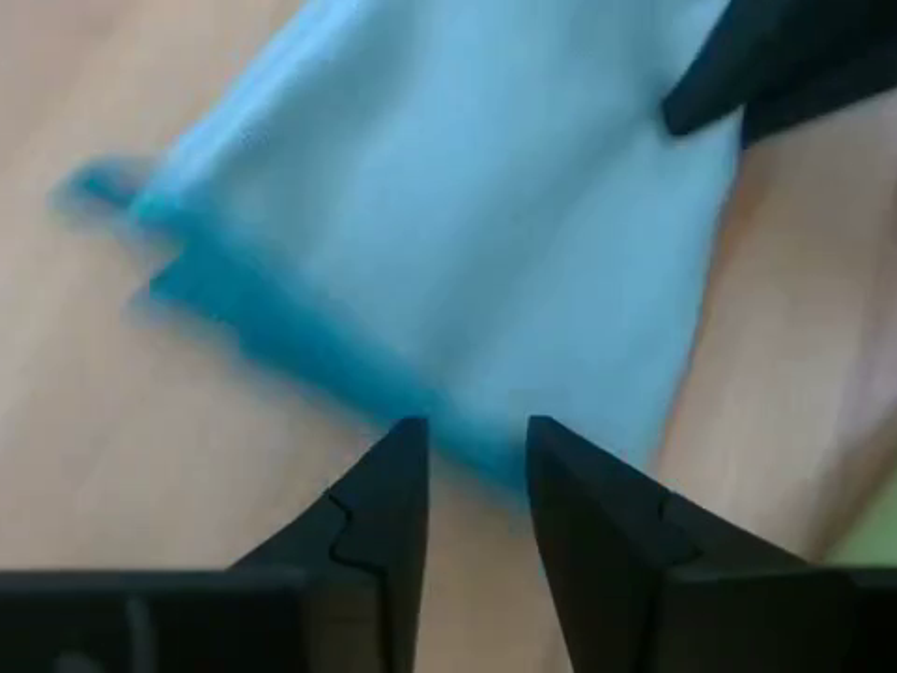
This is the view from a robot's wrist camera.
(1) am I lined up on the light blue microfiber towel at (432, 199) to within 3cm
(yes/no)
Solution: No.
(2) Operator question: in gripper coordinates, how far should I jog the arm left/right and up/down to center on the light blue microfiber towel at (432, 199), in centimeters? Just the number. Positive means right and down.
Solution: (-0.8, -4.0)
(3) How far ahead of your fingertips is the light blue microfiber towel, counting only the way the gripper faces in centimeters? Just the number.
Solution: 3.5
